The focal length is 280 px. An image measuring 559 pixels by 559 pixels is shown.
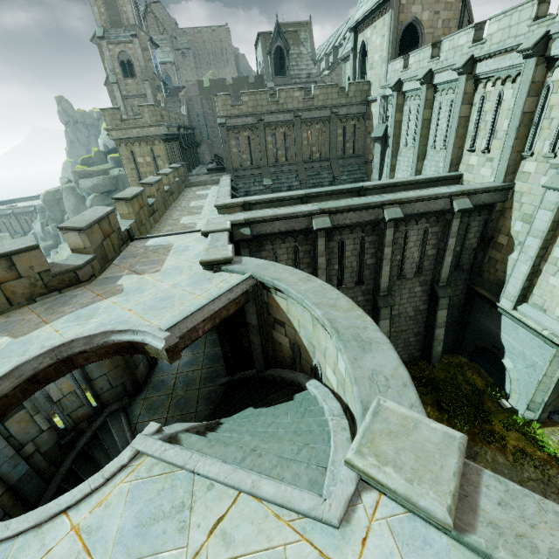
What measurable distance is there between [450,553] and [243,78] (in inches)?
1922

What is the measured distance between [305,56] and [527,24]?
34.0m

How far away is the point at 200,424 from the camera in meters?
4.34

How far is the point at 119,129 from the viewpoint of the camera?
2158 centimetres

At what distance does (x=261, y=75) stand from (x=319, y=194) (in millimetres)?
35272

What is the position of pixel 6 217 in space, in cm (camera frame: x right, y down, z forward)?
(-4916, -1109, 5034)

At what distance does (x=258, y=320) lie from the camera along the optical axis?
772 centimetres

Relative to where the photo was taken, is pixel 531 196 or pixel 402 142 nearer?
pixel 531 196

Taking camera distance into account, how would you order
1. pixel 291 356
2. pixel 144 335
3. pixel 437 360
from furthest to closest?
pixel 437 360 > pixel 291 356 > pixel 144 335

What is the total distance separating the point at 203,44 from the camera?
212 ft

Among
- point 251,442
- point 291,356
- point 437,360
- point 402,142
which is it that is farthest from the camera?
point 402,142

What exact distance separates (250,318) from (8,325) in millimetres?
5532

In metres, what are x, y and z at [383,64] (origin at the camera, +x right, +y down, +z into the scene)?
(7.92, -16.35, 21.22)

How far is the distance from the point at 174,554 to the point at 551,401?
55.5 feet

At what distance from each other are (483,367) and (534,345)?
4.12 metres

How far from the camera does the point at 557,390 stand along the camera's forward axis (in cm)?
1232

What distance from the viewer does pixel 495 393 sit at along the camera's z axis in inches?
565

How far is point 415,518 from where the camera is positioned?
2672 millimetres

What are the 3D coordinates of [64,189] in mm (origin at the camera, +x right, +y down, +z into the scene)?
(-28502, -11852, 37000)

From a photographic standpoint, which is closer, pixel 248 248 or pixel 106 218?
pixel 106 218

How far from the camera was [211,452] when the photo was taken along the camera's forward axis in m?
3.55

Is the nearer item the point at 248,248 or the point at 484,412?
the point at 248,248

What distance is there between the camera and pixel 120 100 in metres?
38.8
